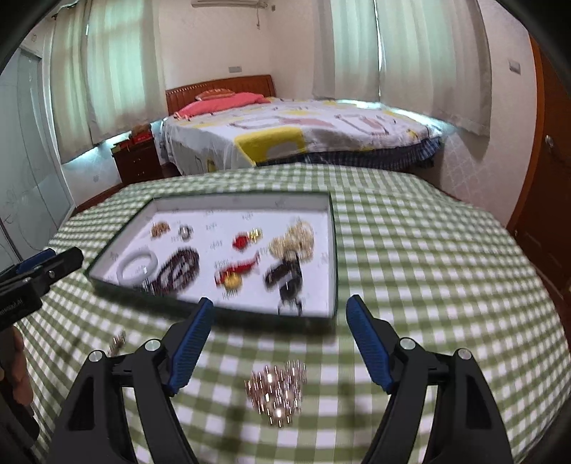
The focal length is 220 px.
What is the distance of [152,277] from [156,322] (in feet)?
0.239

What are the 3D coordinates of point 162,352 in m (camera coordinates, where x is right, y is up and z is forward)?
(-0.044, -0.041, 0.067)

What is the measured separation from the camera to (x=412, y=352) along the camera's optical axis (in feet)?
0.207

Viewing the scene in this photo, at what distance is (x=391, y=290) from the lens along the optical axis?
214 mm

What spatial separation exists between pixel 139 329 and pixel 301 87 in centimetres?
263.4

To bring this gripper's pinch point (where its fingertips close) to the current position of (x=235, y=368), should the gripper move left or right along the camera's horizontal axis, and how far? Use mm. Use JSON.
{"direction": "left", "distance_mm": 38}

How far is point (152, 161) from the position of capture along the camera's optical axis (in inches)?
71.12

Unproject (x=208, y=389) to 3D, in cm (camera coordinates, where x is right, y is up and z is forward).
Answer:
(-5.8, -12.2, 14.8)

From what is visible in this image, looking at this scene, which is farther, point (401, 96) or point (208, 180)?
point (401, 96)

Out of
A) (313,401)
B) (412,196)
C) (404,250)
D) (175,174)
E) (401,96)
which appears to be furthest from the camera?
(175,174)

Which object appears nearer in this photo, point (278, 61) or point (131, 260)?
point (131, 260)

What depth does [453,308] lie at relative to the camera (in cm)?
17.9

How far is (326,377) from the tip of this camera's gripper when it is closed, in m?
0.085

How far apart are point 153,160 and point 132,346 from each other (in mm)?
2183

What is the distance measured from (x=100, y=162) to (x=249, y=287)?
261.9cm

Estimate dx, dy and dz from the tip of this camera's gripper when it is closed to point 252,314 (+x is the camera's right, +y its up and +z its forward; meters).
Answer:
(-0.022, -0.020, 0.044)

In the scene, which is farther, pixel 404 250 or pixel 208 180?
pixel 208 180

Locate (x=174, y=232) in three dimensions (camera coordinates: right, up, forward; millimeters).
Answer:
(-167, 20, 324)

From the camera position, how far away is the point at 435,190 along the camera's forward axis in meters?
0.439

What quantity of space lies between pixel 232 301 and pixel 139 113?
248.2 cm

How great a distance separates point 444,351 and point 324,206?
25.8cm

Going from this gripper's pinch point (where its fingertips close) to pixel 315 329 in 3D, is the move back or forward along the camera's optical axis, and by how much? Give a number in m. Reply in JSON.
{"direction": "forward", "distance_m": 0.059}

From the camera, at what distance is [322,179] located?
0.476m

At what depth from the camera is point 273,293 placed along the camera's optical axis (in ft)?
0.735

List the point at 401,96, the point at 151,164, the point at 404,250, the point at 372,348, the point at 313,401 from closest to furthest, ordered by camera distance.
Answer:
the point at 372,348 → the point at 313,401 → the point at 404,250 → the point at 401,96 → the point at 151,164

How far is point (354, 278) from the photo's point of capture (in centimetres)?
23.2

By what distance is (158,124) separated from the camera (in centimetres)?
183.2
